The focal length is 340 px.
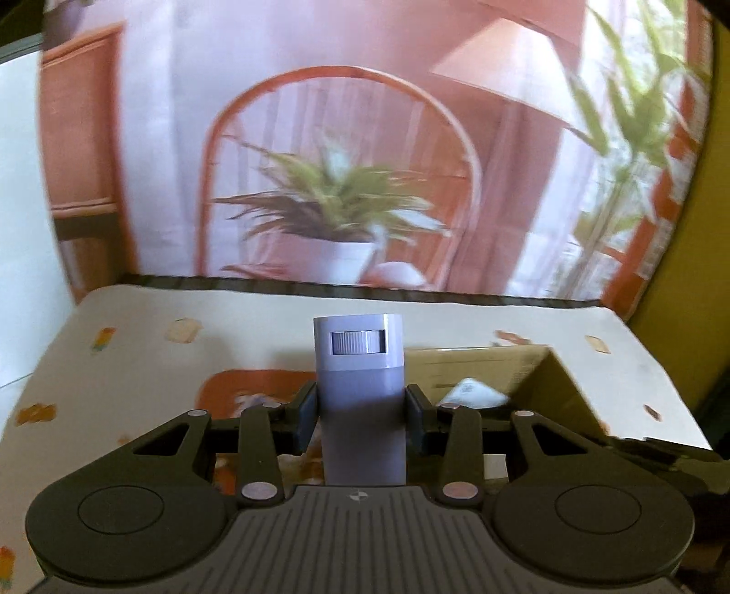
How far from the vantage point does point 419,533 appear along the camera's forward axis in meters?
0.05

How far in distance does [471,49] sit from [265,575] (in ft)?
1.71

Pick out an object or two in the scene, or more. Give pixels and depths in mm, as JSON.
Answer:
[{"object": "open cardboard box", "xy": [542, 379], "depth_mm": 312}, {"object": "ridged wheel", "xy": [358, 342], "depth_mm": 133}]

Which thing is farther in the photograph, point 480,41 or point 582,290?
point 582,290

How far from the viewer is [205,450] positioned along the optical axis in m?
0.08

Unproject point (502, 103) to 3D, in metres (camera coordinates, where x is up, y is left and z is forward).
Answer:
(0.297, -0.204, 0.392)

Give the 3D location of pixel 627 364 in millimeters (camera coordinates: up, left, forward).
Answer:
(-98, -487, 476)

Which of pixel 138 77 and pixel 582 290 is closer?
pixel 138 77

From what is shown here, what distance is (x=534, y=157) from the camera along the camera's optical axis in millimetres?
445

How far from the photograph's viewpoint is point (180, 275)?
53.1 cm

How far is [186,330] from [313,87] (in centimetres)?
35.9

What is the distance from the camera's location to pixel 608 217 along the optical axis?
0.52 metres

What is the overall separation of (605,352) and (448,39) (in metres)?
0.57

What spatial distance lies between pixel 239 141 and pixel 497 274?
48.2 centimetres

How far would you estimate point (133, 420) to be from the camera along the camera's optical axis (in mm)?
284

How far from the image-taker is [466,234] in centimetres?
53.2

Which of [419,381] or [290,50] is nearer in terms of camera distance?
[419,381]

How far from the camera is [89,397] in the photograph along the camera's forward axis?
0.29 metres
